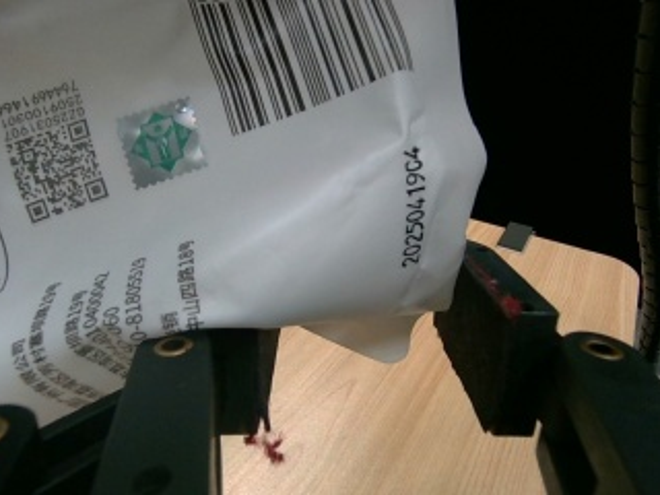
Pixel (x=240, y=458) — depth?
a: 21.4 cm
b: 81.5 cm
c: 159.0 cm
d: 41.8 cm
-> a
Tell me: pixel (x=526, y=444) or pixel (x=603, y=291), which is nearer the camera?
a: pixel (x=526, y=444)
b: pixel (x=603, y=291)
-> a
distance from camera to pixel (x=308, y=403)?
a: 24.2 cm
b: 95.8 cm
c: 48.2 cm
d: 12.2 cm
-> a
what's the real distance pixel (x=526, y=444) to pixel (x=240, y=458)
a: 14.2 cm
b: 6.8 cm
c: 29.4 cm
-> a
